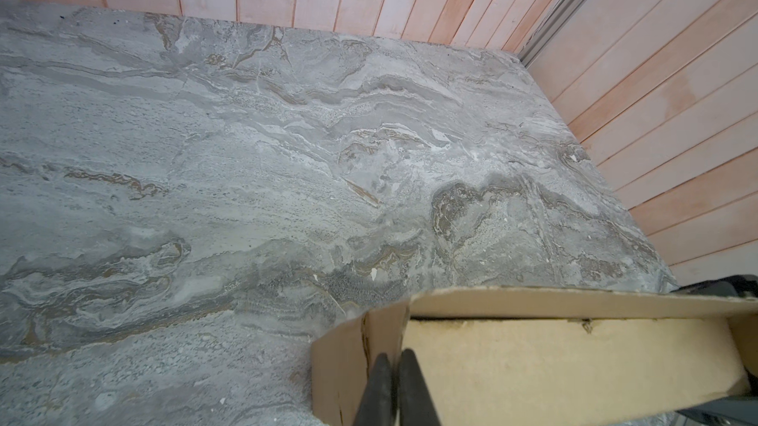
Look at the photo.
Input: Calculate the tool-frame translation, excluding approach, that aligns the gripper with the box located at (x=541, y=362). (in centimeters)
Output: 7.3 cm right / 4.1 cm down
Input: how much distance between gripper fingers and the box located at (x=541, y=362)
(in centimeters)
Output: around 8.9 cm
